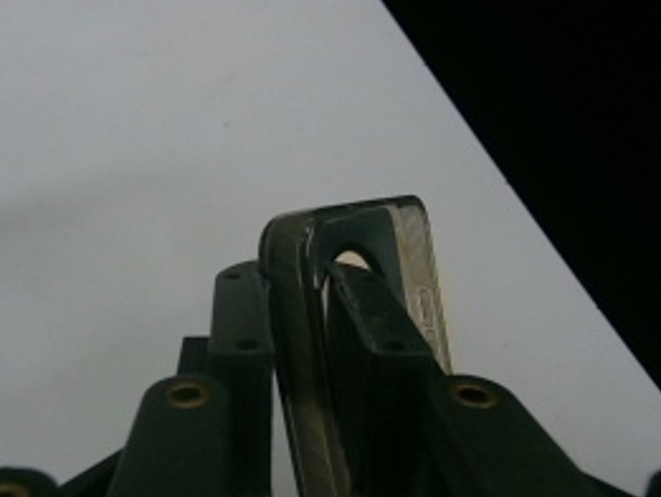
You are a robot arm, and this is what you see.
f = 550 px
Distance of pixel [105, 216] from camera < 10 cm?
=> No.
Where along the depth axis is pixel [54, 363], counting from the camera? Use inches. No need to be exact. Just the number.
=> 8
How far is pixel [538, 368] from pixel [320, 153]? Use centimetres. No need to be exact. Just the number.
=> 21
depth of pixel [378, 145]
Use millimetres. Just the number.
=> 395
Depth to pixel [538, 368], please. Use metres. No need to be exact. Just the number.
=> 0.39
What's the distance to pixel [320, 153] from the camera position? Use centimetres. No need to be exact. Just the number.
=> 35
